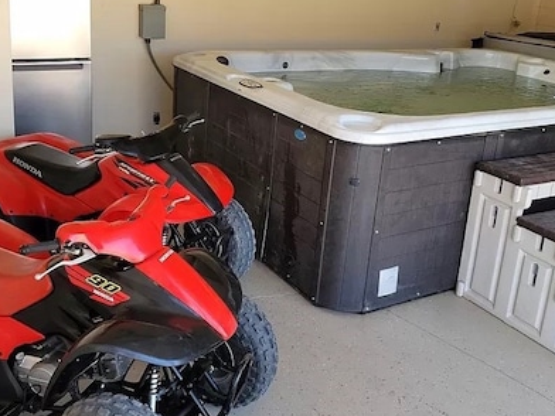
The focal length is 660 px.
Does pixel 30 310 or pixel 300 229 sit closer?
pixel 30 310

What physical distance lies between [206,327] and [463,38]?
477 centimetres

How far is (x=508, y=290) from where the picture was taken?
287 centimetres

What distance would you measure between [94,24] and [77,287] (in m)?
2.77

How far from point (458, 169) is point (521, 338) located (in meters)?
0.76

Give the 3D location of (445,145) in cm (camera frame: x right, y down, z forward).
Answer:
(72, -27, 281)

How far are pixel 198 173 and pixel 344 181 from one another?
616 millimetres

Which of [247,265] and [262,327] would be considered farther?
[247,265]

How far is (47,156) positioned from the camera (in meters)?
2.58

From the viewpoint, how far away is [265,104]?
301 centimetres

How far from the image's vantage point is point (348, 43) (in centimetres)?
509

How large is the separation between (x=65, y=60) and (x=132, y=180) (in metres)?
1.36

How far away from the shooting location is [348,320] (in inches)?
112

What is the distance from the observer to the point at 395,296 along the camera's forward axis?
2.97 m

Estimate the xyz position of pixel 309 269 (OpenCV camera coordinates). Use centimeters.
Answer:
(14, 27, 292)

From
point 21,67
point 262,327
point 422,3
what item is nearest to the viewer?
point 262,327

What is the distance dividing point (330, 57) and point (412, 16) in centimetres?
122

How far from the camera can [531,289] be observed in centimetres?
277

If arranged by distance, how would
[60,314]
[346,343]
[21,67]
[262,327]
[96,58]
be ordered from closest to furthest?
[60,314] < [262,327] < [346,343] < [21,67] < [96,58]

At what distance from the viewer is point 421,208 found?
287 centimetres

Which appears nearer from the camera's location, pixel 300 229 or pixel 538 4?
pixel 300 229

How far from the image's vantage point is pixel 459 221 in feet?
9.89

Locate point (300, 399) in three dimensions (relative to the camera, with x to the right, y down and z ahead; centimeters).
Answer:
(8, 66, 233)
